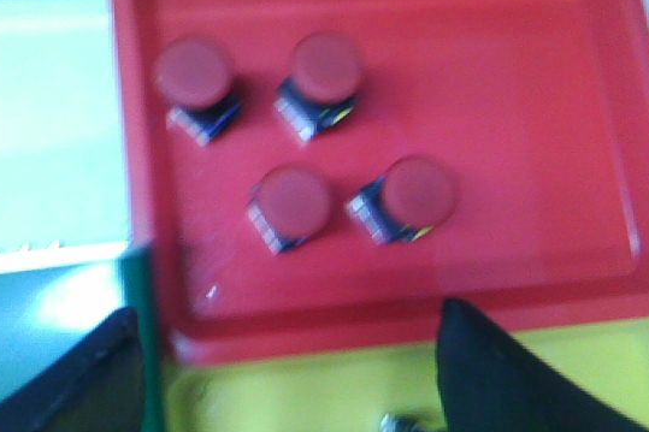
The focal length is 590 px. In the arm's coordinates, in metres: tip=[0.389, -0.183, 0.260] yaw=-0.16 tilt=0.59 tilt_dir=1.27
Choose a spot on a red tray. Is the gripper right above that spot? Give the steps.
Red tray: pixel (506, 51)
Spot straight below the gripper: (264, 333)
Gap right in the image ≈ 0.164 m
Gap up in the image ≈ 0.178 m
Image right, in the arm's axes = (cos(yaw), sin(yaw)) = (cos(-0.16), sin(-0.16)) = (0.987, -0.159)
Image up, in the arm's axes = (-sin(yaw), cos(yaw)) = (0.159, 0.987)
Move = gap right * image right + gap up * image up = 0.164 * (0.987, -0.159) + 0.178 * (0.159, 0.987) = (0.190, 0.150) m
Goal = tip + move = (0.389, -0.183) + (0.190, 0.150) = (0.579, -0.033) m
Length of the move = sqrt(0.190^2 + 0.150^2) = 0.242 m
Lined up (within 0.02 m)? 0.242 >= 0.02, so no
